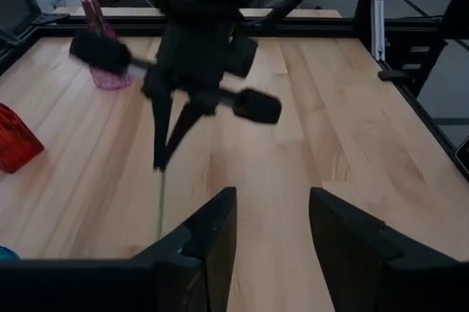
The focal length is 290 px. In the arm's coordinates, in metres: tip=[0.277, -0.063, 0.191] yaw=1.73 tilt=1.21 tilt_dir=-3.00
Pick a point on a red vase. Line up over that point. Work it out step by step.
Red vase: pixel (4, 141)
Where the gripper would land: below the image
Gap right in the image ≈ -0.305 m
Gap up in the image ≈ 0.206 m
Image right, in the arm's axes = (cos(yaw), sin(yaw)) = (cos(1.73), sin(1.73)) = (-0.159, 0.987)
Image up, in the arm's axes = (-sin(yaw), cos(yaw)) = (-0.987, -0.159)
Move = gap right · image right + gap up · image up = -0.305 · (-0.159, 0.987) + 0.206 · (-0.987, -0.159) = (-0.155, -0.334) m
New position = tip + move = (0.277, -0.063) + (-0.155, -0.334) = (0.122, -0.397) m
Distance to move = √((-0.155)² + (-0.334)²) = 0.368 m
Lined up to begin with (within 0.02 m)? 0.368 ≥ 0.02, so no
